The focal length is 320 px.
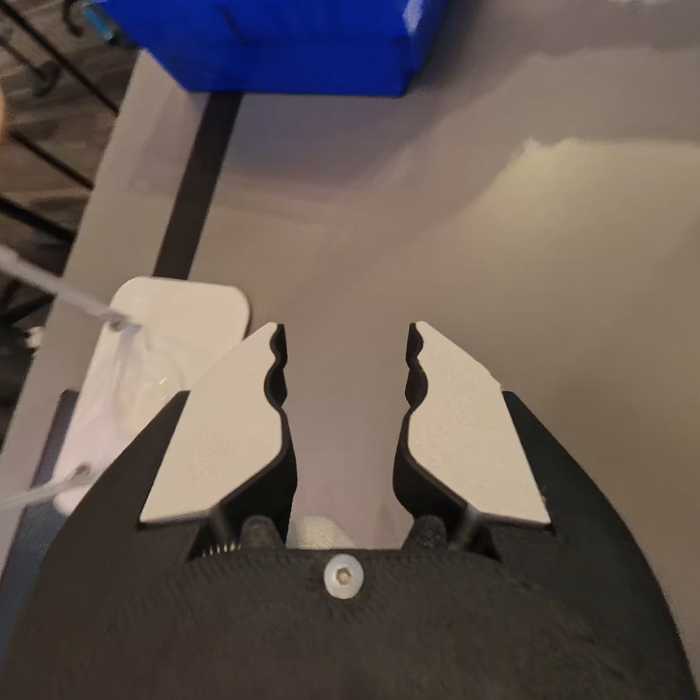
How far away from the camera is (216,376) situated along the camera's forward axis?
9.5 cm

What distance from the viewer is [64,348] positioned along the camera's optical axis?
338 millimetres

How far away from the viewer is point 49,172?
1.797 meters

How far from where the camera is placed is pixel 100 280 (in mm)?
343

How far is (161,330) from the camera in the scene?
0.296 meters

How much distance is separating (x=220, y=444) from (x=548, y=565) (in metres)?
0.068

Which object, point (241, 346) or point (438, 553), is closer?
point (438, 553)

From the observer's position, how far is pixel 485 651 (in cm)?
4.2

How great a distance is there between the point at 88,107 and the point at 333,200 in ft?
8.122

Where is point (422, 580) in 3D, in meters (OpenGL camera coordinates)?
(0.011, -0.034, -0.048)

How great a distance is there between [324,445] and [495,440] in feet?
0.561

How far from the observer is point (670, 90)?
0.694ft

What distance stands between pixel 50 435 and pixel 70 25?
9.924 ft

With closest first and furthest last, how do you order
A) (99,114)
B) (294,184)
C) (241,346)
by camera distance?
(241,346) < (294,184) < (99,114)

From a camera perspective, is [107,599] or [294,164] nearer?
[107,599]

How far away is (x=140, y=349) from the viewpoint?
0.961 ft

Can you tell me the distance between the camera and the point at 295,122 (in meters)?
0.305

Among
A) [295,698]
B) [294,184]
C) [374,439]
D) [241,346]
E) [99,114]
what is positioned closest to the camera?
[295,698]

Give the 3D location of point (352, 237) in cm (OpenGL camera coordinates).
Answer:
(0.2, 9.1, -26.0)

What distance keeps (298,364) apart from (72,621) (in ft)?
0.676

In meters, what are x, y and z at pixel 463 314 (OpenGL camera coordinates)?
(0.078, 0.025, -0.221)

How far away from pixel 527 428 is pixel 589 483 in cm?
1.6

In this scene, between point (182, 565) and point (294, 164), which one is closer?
point (182, 565)
